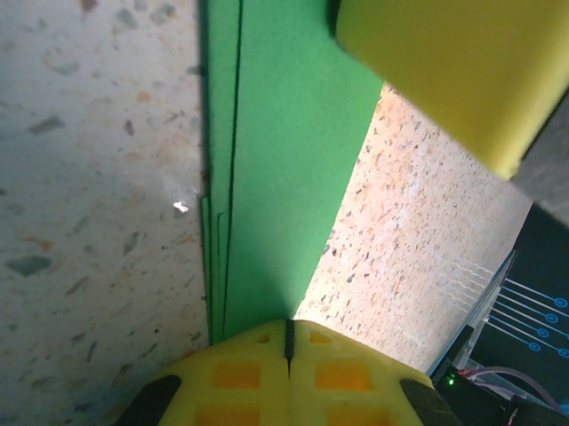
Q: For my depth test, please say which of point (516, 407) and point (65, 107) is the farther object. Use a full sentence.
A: Out of point (516, 407) and point (65, 107), the one further from the camera is point (516, 407).
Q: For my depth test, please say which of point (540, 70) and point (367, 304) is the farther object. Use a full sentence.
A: Out of point (540, 70) and point (367, 304), the one further from the camera is point (367, 304).
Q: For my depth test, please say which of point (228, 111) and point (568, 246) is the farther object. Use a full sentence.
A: Out of point (228, 111) and point (568, 246), the one further from the camera is point (568, 246).
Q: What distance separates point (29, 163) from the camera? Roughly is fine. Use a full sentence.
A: The camera sees point (29, 163) at a depth of 4 cm.
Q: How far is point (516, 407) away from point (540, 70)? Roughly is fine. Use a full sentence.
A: Point (540, 70) lies at a distance from point (516, 407) of about 45 cm.
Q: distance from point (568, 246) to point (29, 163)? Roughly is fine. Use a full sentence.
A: The distance from point (568, 246) to point (29, 163) is 70 cm.
